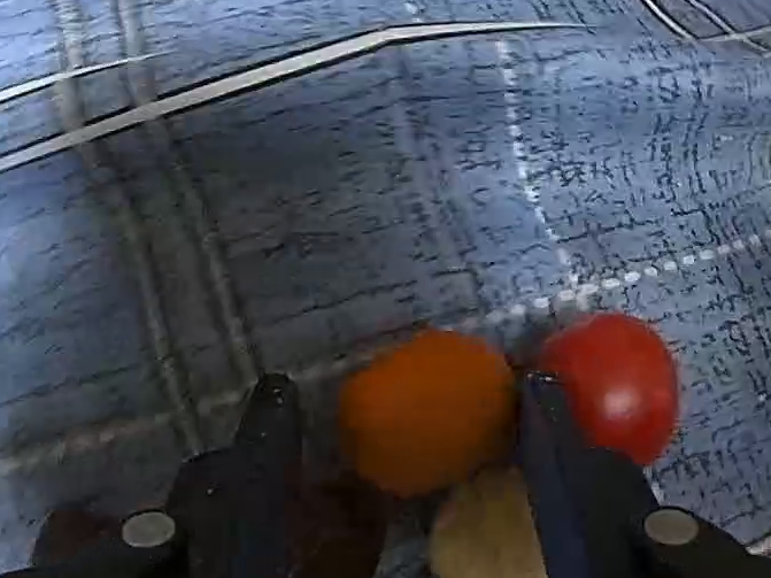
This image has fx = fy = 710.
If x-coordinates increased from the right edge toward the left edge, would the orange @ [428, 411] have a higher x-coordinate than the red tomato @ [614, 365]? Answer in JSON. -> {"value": "yes"}
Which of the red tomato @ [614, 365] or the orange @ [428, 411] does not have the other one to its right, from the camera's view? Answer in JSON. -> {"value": "the red tomato"}
